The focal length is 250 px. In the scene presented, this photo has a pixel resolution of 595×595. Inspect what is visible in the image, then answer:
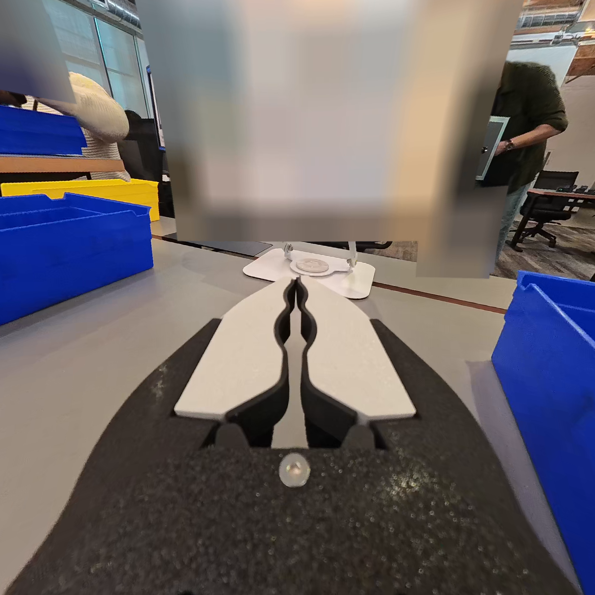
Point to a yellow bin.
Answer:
(96, 193)

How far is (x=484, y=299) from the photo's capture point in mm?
417

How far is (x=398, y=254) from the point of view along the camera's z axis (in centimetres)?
295.1

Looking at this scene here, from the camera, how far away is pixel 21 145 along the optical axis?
65.2 centimetres

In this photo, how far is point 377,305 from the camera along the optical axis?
1.233ft

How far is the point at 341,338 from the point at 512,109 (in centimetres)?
227.2

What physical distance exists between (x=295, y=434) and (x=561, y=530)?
166 mm

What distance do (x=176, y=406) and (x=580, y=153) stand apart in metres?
8.062

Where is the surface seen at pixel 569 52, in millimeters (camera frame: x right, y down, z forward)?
(4326, -3907, 3976)

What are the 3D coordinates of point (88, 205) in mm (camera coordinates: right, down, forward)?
(-382, -168, 457)

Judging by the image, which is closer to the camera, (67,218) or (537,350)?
(537,350)

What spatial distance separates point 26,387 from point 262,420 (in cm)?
26.4

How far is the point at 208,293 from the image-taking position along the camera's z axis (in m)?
0.374

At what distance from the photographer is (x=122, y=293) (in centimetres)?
35.7

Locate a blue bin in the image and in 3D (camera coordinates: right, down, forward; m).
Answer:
(74, 251), at (-0.284, -0.059, 0.318)

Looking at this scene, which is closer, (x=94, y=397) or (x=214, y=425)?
(x=214, y=425)

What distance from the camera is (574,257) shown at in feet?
10.843

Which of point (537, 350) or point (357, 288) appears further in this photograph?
point (357, 288)

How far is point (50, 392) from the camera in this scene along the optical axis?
0.687ft
